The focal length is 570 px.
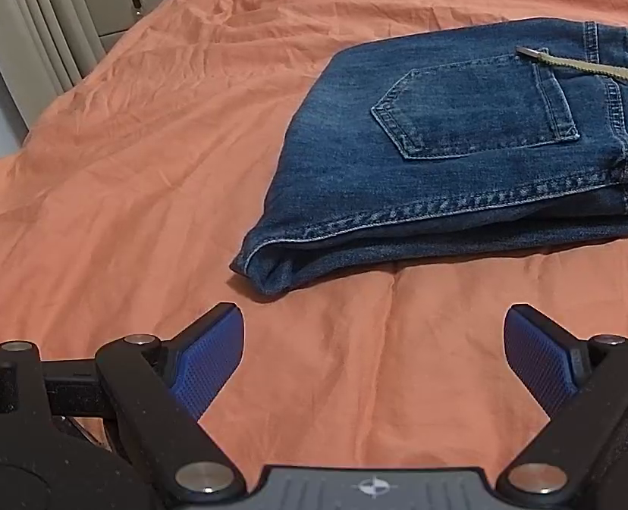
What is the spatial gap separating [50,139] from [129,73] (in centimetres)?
12.2

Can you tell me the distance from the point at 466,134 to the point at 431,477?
1.039 feet

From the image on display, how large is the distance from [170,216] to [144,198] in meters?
0.034

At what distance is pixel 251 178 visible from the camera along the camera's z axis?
41.1 centimetres

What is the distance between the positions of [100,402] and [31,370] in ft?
0.045

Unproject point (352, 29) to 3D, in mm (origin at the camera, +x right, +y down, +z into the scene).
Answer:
(38, -235, 553)

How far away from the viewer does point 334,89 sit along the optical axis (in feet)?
1.442

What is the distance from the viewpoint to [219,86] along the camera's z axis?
0.515m

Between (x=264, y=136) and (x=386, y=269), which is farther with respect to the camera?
(x=264, y=136)

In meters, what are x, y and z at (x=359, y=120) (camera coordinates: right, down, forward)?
(0.033, -0.098, 0.402)

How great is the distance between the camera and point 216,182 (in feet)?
1.354

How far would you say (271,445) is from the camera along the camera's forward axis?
0.262 meters

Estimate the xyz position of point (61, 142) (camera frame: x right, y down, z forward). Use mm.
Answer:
(-249, -102, 504)

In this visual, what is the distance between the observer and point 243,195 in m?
0.397

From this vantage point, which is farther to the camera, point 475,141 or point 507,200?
point 475,141

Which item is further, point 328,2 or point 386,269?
point 328,2

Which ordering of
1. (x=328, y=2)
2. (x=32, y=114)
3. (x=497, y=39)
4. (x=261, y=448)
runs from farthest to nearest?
(x=32, y=114)
(x=328, y=2)
(x=497, y=39)
(x=261, y=448)

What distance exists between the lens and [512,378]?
0.857 feet

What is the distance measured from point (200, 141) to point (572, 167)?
29.1 cm

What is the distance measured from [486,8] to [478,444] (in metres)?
0.472

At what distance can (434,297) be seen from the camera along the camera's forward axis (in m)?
0.306

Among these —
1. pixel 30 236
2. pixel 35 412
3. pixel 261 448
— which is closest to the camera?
pixel 35 412

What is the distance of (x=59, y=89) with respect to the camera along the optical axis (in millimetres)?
1316
